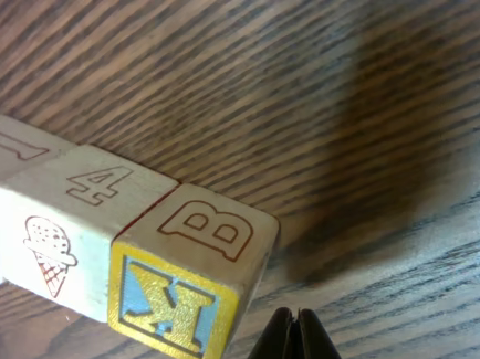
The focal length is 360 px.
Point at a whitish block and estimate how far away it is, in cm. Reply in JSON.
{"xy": [66, 203], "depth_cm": 8.3}
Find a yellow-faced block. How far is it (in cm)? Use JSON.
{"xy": [191, 252], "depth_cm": 8.1}
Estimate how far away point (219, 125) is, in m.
0.092
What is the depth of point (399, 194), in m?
0.089
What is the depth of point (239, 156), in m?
0.094
